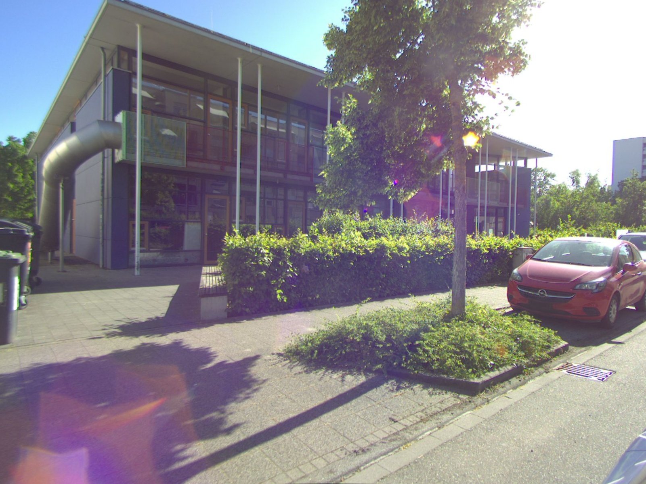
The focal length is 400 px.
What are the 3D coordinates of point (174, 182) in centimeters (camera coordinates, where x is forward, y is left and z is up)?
(1446, 533, 206)

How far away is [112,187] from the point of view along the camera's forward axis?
488 inches

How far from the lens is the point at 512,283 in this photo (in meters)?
7.37

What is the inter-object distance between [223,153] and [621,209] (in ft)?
267

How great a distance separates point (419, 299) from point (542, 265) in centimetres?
236

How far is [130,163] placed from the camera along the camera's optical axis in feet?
42.0

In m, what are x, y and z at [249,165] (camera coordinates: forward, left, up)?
(14.29, 2.61, 2.61)

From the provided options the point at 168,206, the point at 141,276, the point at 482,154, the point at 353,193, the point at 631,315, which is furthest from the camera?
the point at 482,154

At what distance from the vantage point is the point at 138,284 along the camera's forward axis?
31.9 ft

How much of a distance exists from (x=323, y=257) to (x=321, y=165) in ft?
5.60

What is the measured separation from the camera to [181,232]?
47.8ft

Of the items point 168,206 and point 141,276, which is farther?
point 168,206

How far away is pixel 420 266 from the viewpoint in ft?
31.1

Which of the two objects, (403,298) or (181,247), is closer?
(403,298)

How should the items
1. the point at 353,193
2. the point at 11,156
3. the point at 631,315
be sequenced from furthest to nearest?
the point at 11,156, the point at 631,315, the point at 353,193

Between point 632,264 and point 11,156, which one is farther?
point 11,156

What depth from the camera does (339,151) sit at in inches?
254

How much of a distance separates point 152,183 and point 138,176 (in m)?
2.70

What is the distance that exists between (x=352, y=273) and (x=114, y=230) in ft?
27.3

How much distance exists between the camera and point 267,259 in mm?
6647

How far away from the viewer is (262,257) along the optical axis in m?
6.62

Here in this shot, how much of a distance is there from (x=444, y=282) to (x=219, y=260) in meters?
5.96

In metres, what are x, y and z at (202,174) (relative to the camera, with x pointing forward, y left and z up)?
(14.43, 4.32, 2.32)
